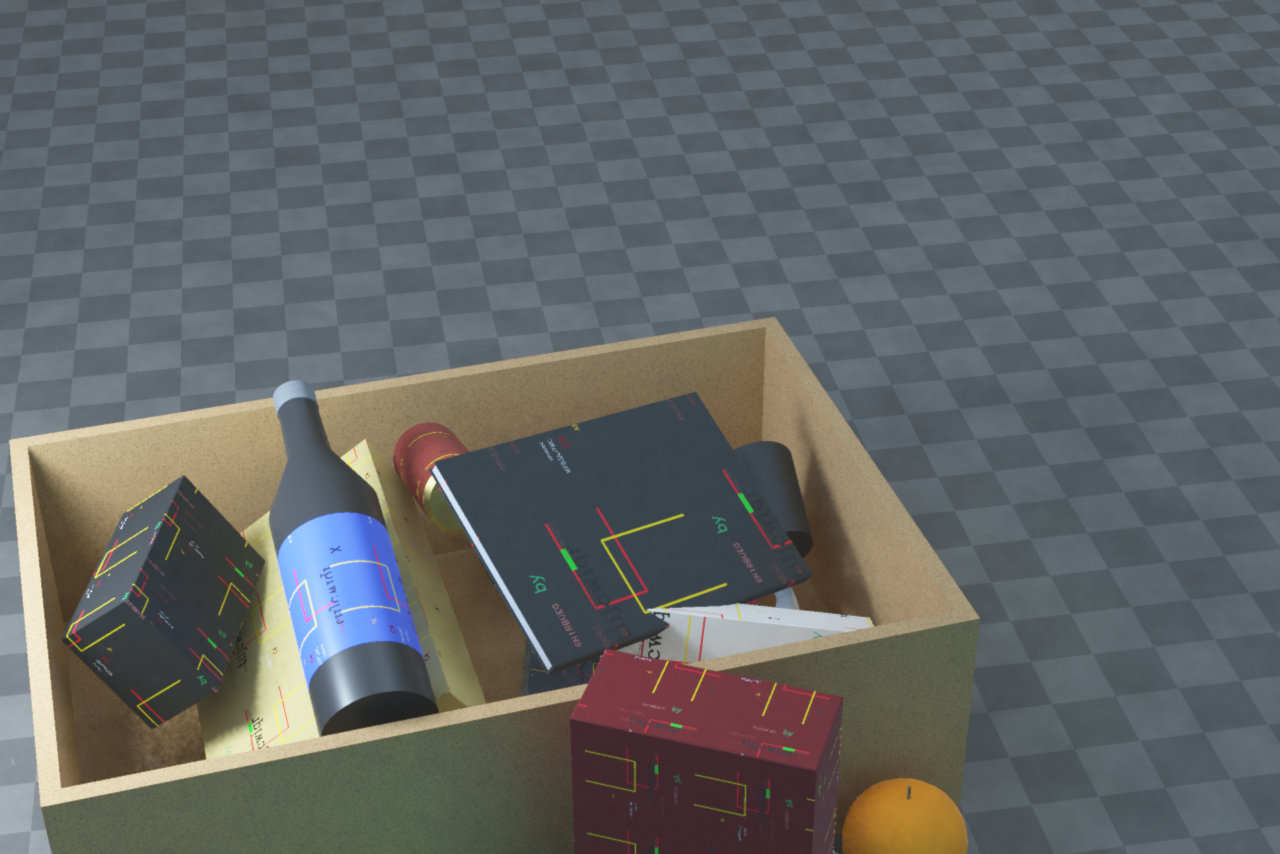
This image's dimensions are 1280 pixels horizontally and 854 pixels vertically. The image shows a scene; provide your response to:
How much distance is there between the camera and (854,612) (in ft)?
5.207

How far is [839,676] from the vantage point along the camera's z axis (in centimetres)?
137.1

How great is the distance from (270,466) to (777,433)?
0.404 meters

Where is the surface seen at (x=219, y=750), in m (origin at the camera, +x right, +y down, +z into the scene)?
(-0.289, 0.222, 1.448)

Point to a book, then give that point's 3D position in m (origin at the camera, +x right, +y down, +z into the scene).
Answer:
(617,527), at (-0.016, 0.070, 1.466)

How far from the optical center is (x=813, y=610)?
1.651 m

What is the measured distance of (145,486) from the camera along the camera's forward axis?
159.9 cm

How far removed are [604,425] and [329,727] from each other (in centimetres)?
33.0

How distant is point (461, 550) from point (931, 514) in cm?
39.2

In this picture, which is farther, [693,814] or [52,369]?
[52,369]

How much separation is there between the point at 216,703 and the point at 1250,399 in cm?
97.2

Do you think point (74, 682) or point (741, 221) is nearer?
point (74, 682)

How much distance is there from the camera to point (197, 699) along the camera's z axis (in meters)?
1.426

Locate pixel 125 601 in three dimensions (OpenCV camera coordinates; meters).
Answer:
(-0.339, 0.115, 1.387)

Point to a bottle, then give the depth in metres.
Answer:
[342,582], 1.350 metres

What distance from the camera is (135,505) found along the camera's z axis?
1.605 m

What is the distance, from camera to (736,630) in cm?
143.9

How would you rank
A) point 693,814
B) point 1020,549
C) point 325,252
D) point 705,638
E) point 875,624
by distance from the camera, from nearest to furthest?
1. point 693,814
2. point 705,638
3. point 875,624
4. point 1020,549
5. point 325,252

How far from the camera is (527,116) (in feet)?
7.859
